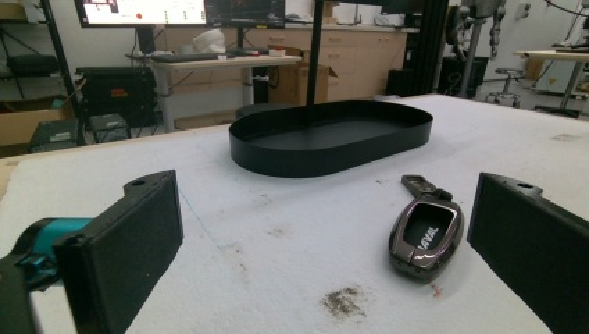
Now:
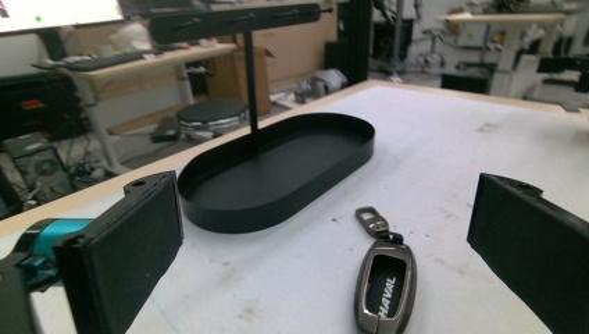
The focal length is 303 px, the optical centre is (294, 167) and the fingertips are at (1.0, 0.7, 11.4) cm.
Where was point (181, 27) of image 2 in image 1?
out of view
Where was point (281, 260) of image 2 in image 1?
[318, 202]
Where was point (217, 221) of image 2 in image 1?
[261, 161]
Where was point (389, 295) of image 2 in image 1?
[430, 239]
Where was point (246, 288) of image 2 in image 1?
[280, 215]
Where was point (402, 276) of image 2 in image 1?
[446, 226]
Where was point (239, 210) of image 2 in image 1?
[284, 152]
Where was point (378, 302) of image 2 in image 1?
[417, 241]
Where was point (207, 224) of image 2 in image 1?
[251, 165]
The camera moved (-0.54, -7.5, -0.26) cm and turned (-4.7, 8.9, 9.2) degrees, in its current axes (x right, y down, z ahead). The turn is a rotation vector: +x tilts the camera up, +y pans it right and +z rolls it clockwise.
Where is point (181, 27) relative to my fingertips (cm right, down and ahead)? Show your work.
In image 1: out of view, so can't triangulate
Depth ~ 29.7 cm
Right of the camera ~ -11.2 cm
Down from the camera ~ -13.9 cm
From the fingertips = (right, down, depth) - fingertips = (-11.2, -13.9, 29.7) - (1.0, 0.7, 11.4) = (-12.2, -14.6, 18.3) cm
Between the fingers? no
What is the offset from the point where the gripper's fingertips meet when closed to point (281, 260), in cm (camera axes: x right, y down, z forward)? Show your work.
In image 1: (318, 202)
Lens distortion: small
With the camera's turn undone = (318, 202) rotated by (4.7, -8.9, -9.2) degrees = (274, 177)
Disparity in y = 177 - 260 = -83 px
Pixels from centre = 177 - 167 = 10 px
Depth = (focal length * move down - pixels from centre * move ahead) / disparity = (303 * (-7.5) - 10 * (-0.26)) / (-83) = (-2272.5 - (-2.6)) / (-83) = -2269.9 / (-83) = 27.3 cm
Right of the camera = (x - centre x) * depth / focal length = (281 - 294) * 27.3 / 303 = -1.2 cm
Down from the camera = (y - centre y) * depth / focal length = (260 - 167) * 27.3 / 303 = 8.4 cm
From the fingertips = (right, down, depth) - fingertips = (-1.2, 8.4, 27.3) - (1.0, 0.7, 11.4) = (-2.2, 7.7, 15.9) cm
Between the fingers? no
